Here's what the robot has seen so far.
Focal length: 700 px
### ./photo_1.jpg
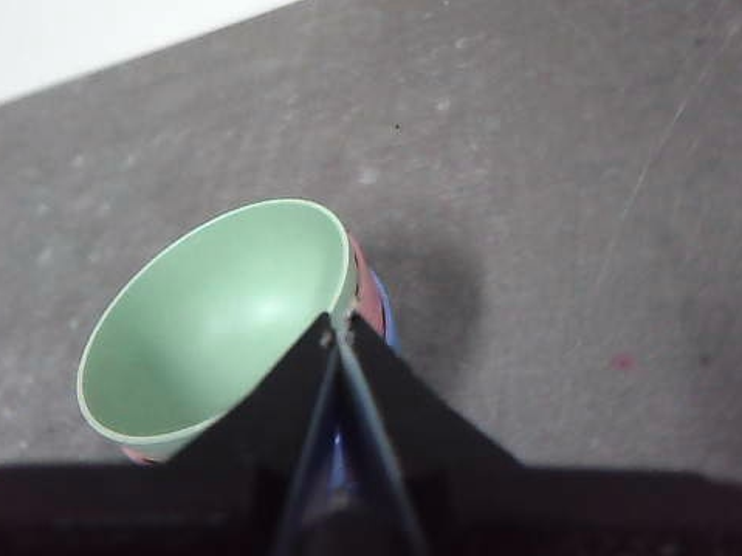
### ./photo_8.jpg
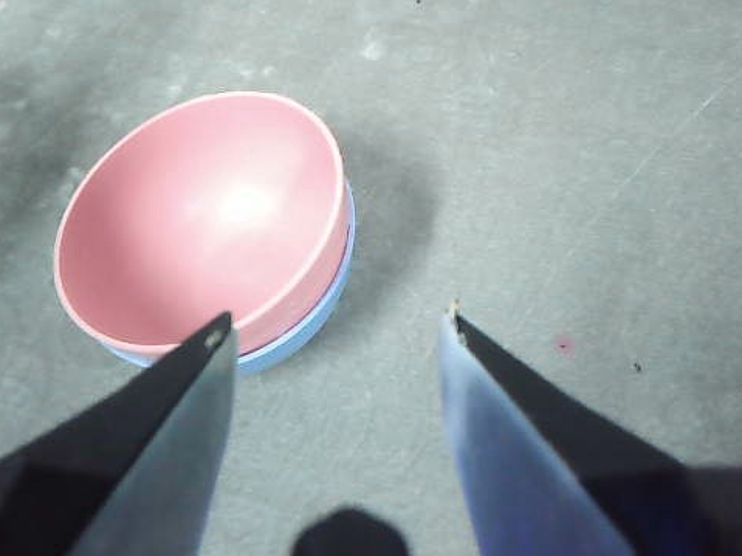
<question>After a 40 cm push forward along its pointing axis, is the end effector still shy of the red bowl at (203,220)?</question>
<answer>No</answer>
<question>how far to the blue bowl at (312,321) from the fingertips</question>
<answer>19.3 cm</answer>
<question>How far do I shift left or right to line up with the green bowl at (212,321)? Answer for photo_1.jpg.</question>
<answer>7.0 cm to the left</answer>
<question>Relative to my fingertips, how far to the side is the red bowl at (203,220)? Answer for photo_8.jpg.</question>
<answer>8.0 cm to the left</answer>
